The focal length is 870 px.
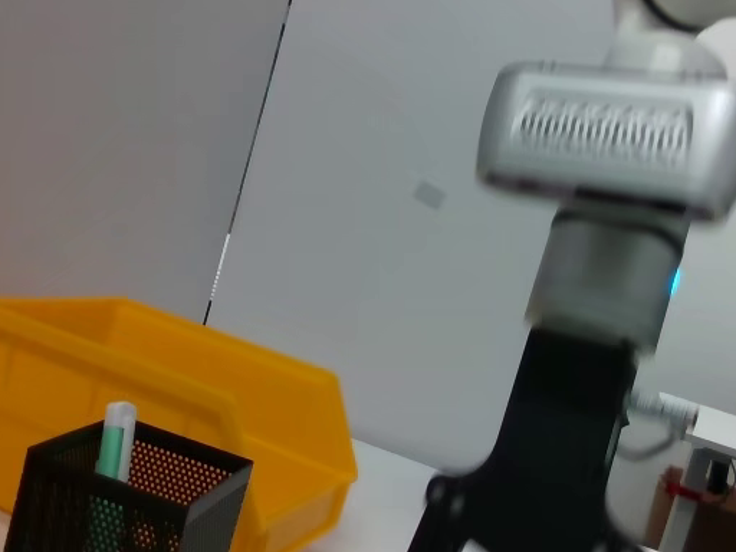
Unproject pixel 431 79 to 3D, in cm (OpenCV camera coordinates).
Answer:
(6.5, -19.8, 88.4)

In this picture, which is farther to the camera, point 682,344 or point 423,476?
point 682,344

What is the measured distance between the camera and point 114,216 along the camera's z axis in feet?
2.42

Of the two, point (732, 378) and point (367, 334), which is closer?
point (367, 334)

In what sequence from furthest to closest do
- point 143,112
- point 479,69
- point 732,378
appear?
point 732,378, point 479,69, point 143,112

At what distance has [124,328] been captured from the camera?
63.5cm

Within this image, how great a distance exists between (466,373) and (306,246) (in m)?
0.21

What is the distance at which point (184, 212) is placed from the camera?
84.9 cm

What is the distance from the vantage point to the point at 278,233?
3.070ft

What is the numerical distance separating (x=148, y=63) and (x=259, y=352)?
0.903ft

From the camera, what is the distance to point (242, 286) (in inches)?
37.32

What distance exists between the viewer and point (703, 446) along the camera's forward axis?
186.6cm

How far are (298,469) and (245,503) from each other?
0.13 m

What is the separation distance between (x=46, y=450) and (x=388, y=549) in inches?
12.98

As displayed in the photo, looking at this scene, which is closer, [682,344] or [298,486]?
[298,486]

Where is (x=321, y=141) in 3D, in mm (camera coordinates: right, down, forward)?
(-49, -141, 920)

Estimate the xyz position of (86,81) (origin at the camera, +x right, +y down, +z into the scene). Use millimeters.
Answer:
(-206, -143, 656)

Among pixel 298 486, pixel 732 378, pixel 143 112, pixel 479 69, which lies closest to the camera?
pixel 298 486

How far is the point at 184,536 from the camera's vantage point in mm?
341

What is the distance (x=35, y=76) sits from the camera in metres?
0.60

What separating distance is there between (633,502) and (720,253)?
774mm

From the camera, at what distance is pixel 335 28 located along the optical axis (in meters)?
0.91

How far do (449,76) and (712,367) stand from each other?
6.378 feet
